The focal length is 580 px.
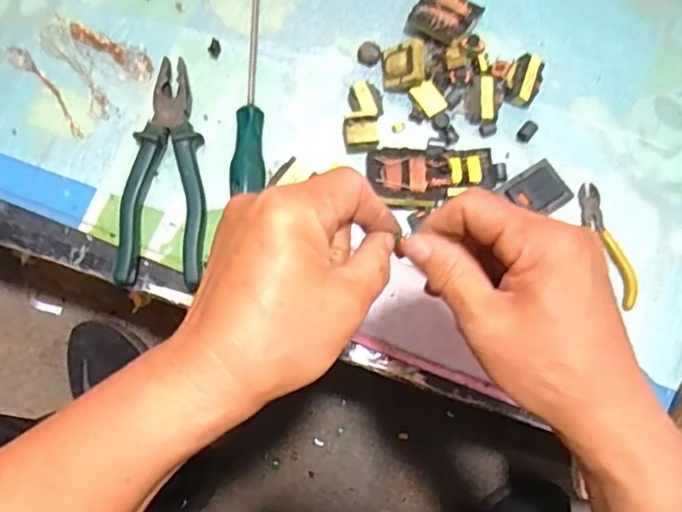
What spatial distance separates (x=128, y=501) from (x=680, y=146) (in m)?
0.505

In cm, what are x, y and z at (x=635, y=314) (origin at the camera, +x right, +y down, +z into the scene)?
(23.5, 4.6, 46.6)

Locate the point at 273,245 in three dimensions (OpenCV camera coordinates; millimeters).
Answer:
(-27, -4, 228)

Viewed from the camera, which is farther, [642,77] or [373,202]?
[642,77]

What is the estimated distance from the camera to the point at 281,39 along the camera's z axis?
1.726 ft

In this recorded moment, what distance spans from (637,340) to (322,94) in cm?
33.3

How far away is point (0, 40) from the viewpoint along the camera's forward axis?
52.3 centimetres

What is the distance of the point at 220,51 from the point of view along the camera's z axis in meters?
0.523

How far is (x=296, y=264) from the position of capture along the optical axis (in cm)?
22.9

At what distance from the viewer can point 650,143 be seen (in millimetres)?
503

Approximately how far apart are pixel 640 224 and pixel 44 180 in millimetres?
507

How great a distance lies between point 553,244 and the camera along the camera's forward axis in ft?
0.798

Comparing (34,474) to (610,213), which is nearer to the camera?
(34,474)

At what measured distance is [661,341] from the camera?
46.1 centimetres

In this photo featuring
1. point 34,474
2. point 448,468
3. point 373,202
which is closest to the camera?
point 34,474

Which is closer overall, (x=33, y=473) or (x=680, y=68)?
(x=33, y=473)

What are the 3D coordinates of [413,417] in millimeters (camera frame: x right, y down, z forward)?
(92, 203, 730)

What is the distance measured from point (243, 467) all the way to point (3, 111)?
47.1cm

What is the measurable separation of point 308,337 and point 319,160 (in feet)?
0.965

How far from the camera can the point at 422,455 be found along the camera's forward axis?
2.370ft

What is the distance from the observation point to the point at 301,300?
228mm

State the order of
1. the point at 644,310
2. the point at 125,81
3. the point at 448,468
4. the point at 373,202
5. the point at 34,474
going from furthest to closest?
1. the point at 448,468
2. the point at 125,81
3. the point at 644,310
4. the point at 373,202
5. the point at 34,474
